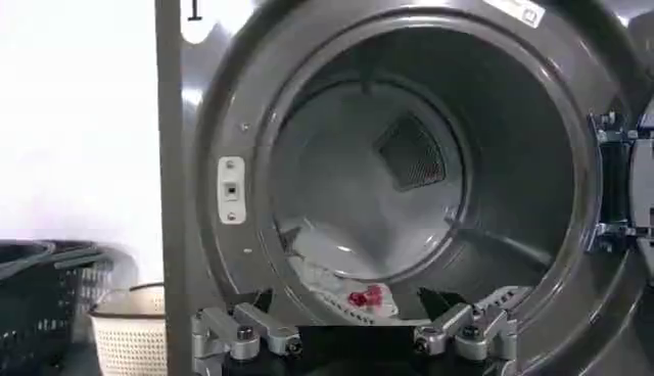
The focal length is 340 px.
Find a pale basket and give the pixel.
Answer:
(128, 332)

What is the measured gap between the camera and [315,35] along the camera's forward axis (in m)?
0.173

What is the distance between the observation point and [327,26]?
174mm

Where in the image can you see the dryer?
[205,123]
